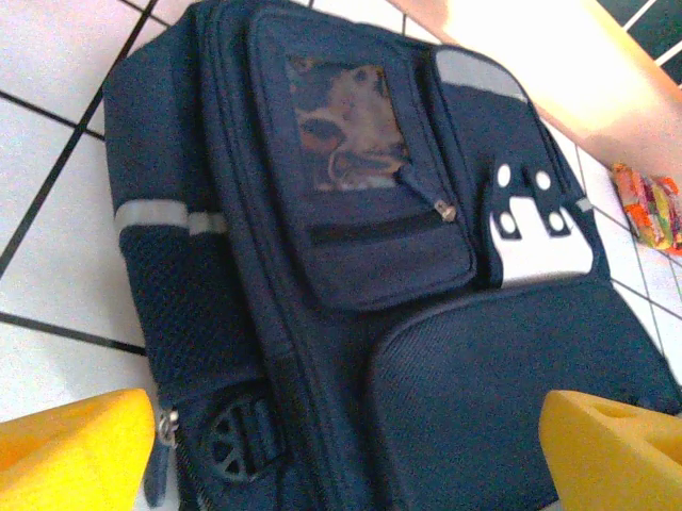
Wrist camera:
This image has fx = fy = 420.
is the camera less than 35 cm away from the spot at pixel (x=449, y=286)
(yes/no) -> yes
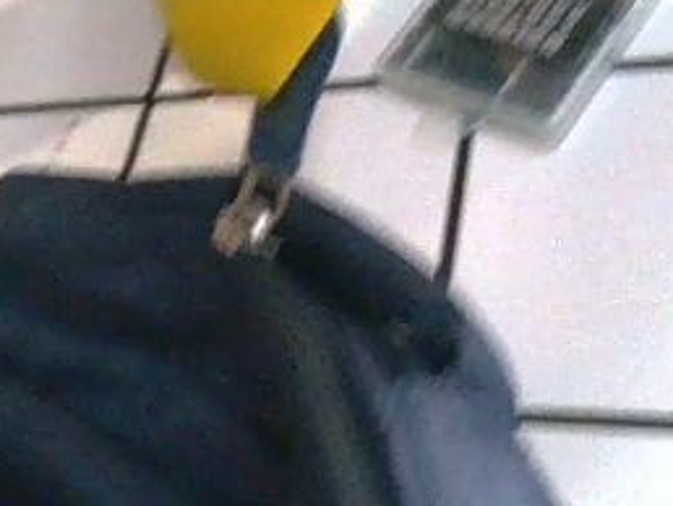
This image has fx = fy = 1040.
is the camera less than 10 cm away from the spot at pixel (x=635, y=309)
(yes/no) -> no
